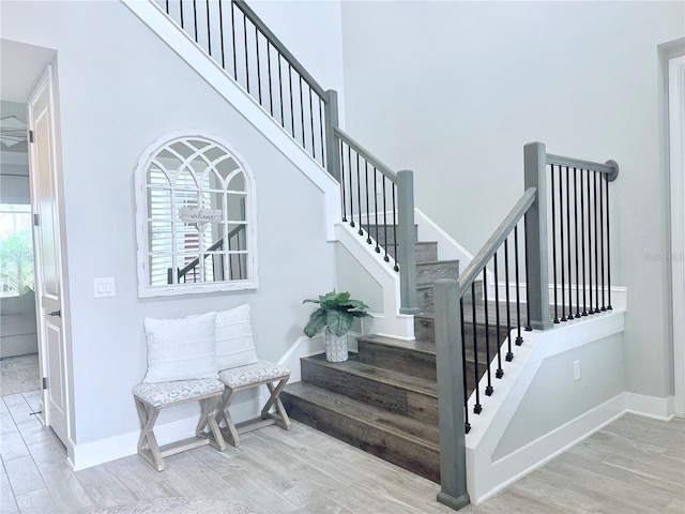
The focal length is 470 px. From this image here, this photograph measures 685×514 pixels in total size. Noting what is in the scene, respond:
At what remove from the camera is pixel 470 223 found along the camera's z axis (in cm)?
438

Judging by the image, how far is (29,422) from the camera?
3.75m

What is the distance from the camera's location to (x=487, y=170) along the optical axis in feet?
13.8

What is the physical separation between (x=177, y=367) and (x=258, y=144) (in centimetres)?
182

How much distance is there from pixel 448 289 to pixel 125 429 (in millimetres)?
2306

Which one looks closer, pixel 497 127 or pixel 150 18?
pixel 150 18

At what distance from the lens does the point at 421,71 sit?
4785 mm

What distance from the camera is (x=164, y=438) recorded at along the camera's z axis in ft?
10.5

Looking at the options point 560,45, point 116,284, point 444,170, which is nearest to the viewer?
point 116,284

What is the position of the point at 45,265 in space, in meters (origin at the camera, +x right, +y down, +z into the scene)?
(-2.22, 0.06, 3.49)

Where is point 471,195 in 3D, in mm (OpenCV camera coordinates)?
(1201, -573, 4355)

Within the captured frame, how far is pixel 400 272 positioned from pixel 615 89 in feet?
6.72

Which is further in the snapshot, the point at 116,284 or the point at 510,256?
the point at 510,256

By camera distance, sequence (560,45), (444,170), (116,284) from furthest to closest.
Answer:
(444,170), (560,45), (116,284)

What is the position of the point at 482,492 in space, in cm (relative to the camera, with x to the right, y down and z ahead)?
(70, 118, 235)

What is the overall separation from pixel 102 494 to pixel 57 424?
1119 mm

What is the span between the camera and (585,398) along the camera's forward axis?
121 inches

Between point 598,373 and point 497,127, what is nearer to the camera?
point 598,373

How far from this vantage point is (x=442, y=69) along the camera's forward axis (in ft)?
15.0

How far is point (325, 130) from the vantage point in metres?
4.37

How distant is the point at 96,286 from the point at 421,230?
3042mm

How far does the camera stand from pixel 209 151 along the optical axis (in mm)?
3453

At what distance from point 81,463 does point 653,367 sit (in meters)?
3.87
